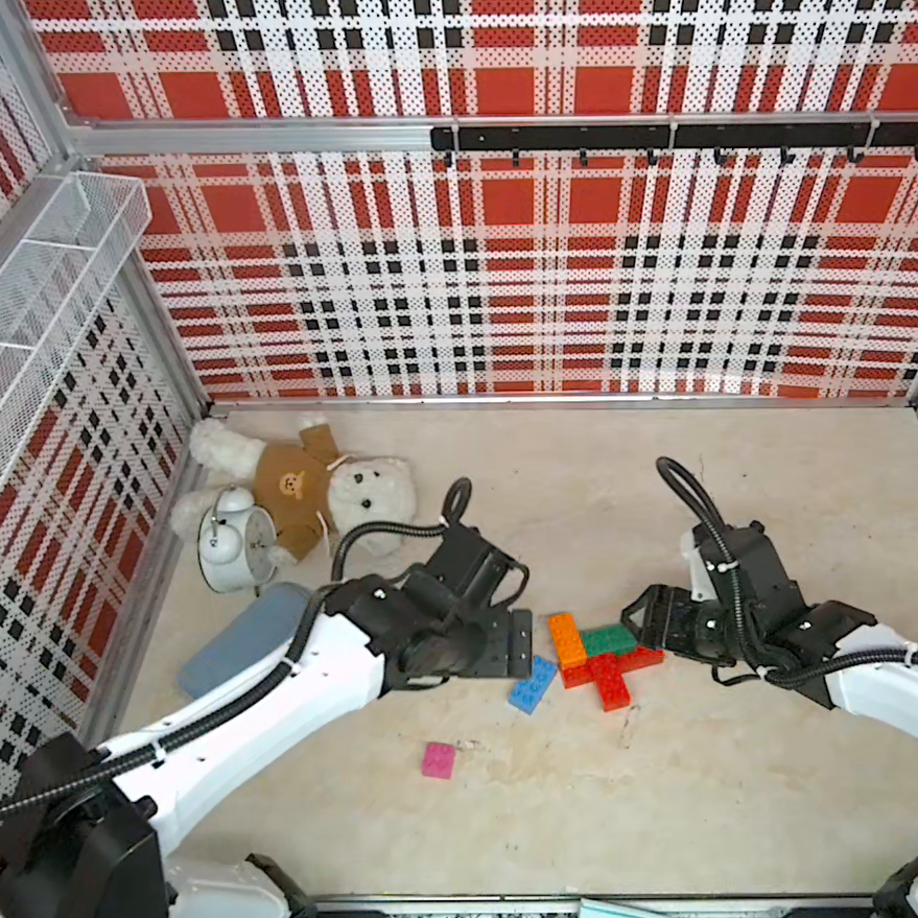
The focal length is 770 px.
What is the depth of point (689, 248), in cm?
107.4
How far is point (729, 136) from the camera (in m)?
0.906
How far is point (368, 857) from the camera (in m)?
0.820
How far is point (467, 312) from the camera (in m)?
1.162
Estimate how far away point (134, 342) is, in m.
1.099
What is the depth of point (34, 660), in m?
0.872
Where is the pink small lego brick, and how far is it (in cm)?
(438, 757), 86.2 cm
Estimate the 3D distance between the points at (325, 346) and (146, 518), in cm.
37.2
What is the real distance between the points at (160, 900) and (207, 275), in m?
0.875
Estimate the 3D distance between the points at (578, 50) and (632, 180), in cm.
18.3
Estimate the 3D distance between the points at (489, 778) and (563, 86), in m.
0.800
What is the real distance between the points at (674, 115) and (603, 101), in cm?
8.6
